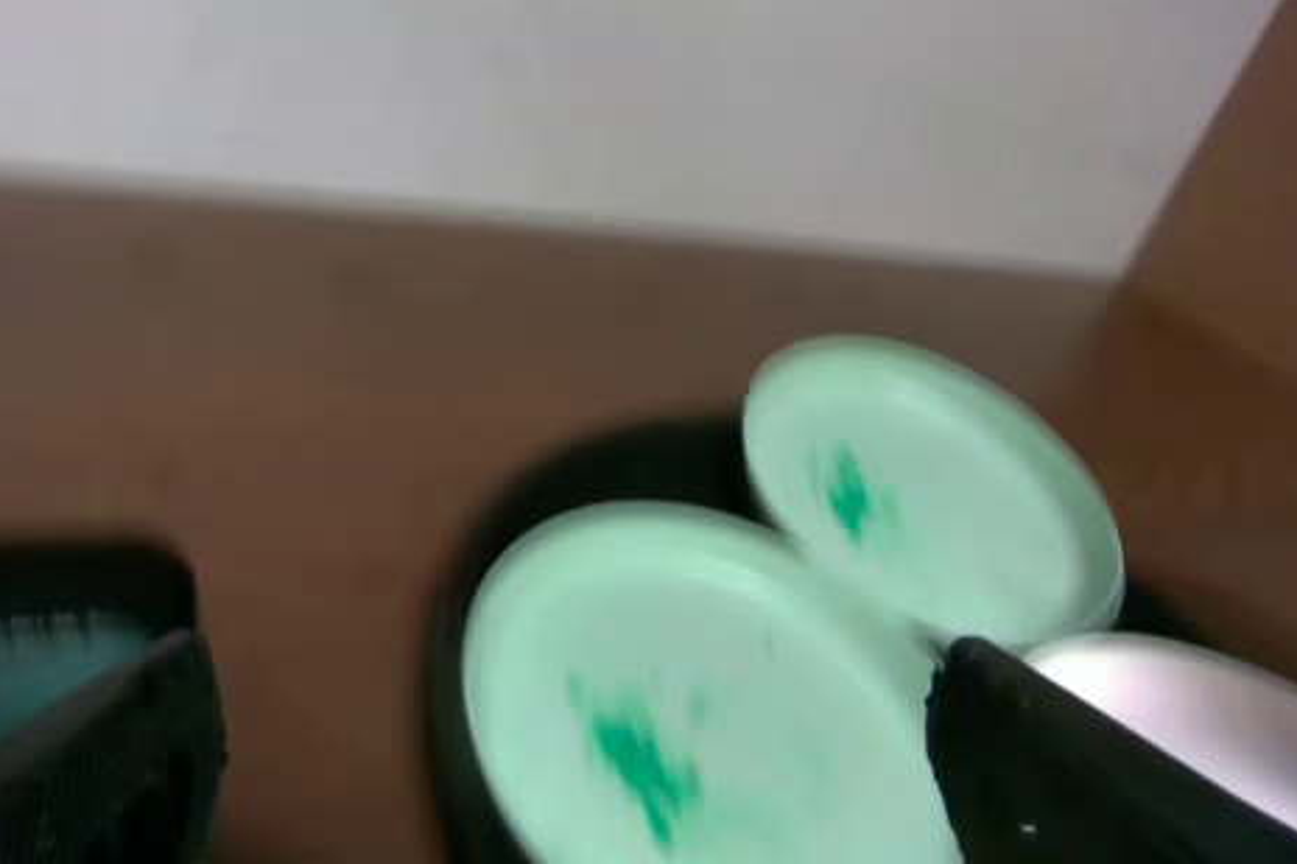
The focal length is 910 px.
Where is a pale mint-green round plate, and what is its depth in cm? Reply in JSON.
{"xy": [935, 499], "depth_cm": 46.1}
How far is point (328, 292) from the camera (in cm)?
50.2
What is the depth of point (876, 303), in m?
0.72
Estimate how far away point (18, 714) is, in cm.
24.8
